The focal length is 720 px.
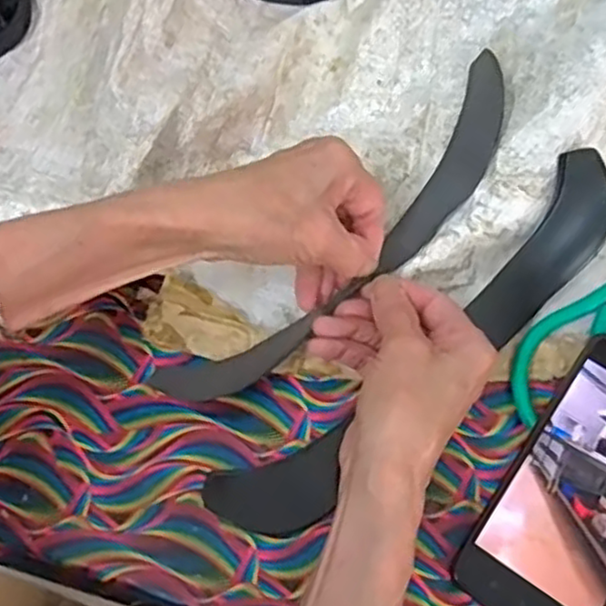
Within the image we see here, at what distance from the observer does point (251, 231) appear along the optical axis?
0.34m

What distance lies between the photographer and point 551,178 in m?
0.42

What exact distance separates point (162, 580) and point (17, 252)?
18.7cm

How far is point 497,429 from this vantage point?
1.348 ft

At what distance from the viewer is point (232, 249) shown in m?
0.35

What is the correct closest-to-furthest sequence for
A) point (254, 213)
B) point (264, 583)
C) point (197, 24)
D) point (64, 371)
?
1. point (254, 213)
2. point (264, 583)
3. point (64, 371)
4. point (197, 24)

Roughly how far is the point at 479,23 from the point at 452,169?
0.10 metres

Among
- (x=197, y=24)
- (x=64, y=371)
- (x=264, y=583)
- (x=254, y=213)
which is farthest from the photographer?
(x=197, y=24)

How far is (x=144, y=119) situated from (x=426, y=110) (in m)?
0.18

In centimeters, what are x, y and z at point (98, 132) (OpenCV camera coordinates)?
(-12.7, -10.7, 45.1)

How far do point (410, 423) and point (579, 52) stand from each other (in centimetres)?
24.8

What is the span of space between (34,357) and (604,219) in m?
0.35

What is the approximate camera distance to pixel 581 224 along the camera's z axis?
421 millimetres

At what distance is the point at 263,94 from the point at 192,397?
0.21m

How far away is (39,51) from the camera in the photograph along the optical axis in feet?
1.80

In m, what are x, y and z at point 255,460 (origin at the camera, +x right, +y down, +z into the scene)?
(-0.027, 0.089, 0.408)

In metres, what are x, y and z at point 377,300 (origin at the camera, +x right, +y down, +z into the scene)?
(0.042, -0.002, 0.404)

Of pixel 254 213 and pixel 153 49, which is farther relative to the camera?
pixel 153 49

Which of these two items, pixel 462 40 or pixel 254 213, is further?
pixel 462 40

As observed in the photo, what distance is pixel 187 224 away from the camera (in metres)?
0.34

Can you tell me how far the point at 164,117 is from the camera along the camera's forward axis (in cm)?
44.7

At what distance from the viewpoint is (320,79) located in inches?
19.88

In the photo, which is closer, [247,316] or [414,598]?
[414,598]
